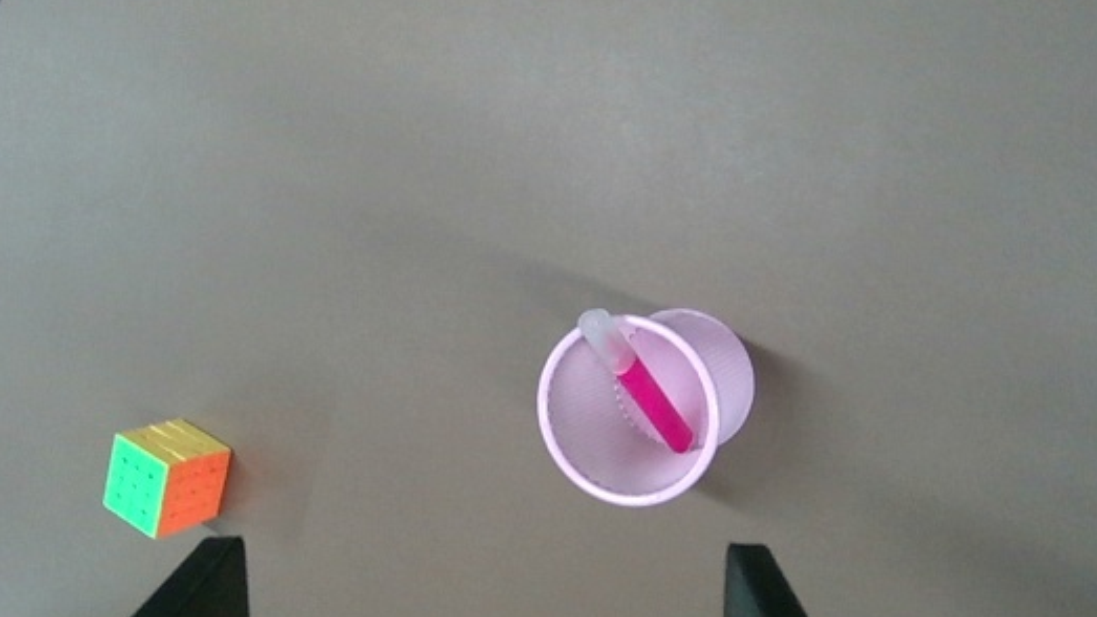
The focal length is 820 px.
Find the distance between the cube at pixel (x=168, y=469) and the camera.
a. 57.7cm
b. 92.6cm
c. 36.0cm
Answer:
a. 57.7cm
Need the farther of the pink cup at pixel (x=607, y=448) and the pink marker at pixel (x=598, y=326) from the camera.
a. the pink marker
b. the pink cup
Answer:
b. the pink cup
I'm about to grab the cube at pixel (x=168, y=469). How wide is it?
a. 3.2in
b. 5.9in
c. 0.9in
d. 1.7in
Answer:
a. 3.2in
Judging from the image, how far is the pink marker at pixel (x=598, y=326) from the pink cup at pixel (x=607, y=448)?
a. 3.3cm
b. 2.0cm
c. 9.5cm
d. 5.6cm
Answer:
c. 9.5cm
